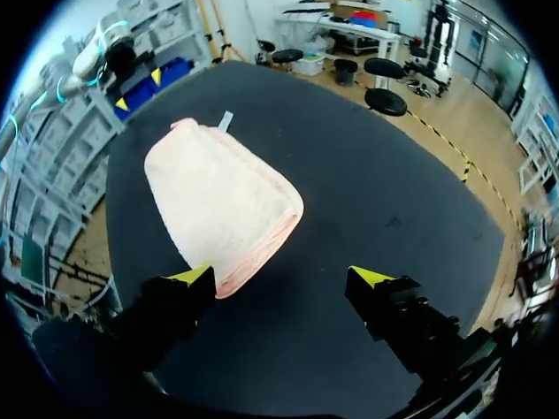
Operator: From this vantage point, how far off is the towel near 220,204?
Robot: about 27.4 cm
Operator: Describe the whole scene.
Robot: A wide-angle view looks down on a dark table with a folded, pale cloth lying on it, and two black gripper fingers with yellow tips reach in from the bottom. Behind the table is a bright room with a white desk, black round stools and shelving with pale bins. Part of a robot arm and a blue bin are visible at the upper left.
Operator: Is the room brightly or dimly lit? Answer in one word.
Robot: Brightly
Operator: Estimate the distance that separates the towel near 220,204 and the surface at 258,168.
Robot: about 8.9 cm
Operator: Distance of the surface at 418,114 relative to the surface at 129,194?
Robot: about 223.0 cm
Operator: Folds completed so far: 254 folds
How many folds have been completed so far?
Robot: So far, 254 folds have been completed.
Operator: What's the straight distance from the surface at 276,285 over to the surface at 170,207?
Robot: about 22.1 cm
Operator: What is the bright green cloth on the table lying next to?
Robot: The cloth is pale pinkish-white, not green; it lies near the left gripper finger.
